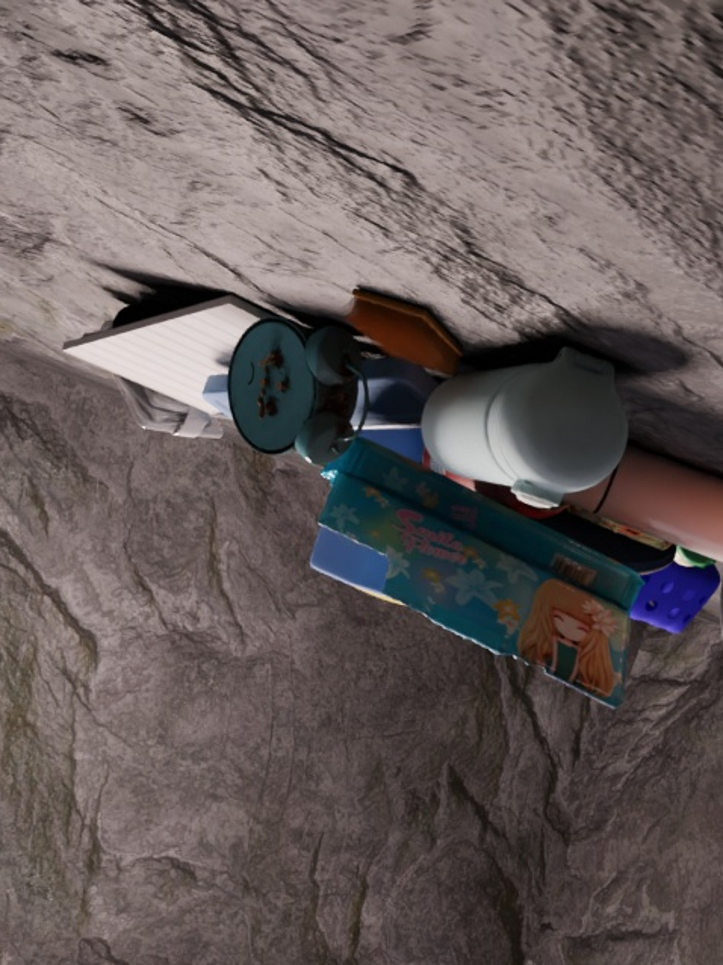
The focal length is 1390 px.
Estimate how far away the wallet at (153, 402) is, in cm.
117.1
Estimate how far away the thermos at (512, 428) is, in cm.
75.2
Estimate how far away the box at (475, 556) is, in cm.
92.6
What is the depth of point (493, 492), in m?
0.991
